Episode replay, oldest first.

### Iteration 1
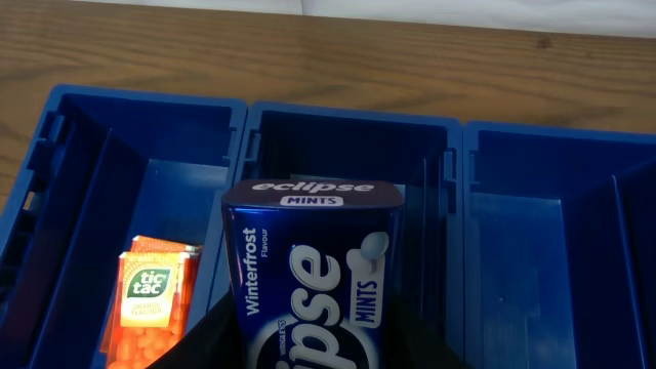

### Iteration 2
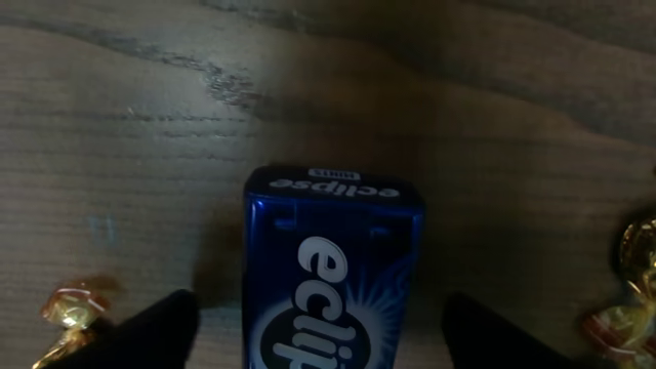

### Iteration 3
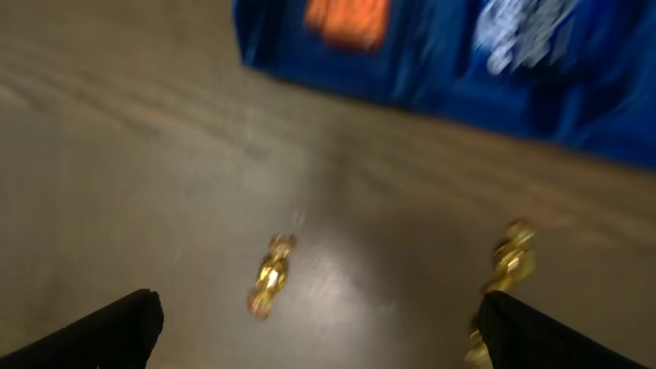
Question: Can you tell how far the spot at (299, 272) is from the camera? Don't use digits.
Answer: Two hundred forty-eight millimetres.

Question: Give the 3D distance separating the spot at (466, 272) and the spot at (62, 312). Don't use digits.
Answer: Three hundred four millimetres.

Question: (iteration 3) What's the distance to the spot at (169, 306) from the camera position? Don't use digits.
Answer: Ninety millimetres.

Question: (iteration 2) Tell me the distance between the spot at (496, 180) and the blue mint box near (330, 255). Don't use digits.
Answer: Fifty-two millimetres.

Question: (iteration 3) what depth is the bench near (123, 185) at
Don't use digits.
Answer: Two hundred forty-six millimetres.

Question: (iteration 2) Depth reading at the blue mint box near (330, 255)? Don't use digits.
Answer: Seventy-two millimetres.

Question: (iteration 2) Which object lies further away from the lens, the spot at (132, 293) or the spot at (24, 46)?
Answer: The spot at (132, 293).

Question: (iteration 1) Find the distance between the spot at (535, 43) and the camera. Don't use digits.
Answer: Two hundred sixty-five millimetres.

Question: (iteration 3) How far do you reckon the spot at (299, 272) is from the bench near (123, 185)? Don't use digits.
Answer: One hundred forty-five millimetres.

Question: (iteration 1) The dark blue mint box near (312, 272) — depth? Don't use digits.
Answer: Sixty-seven millimetres.

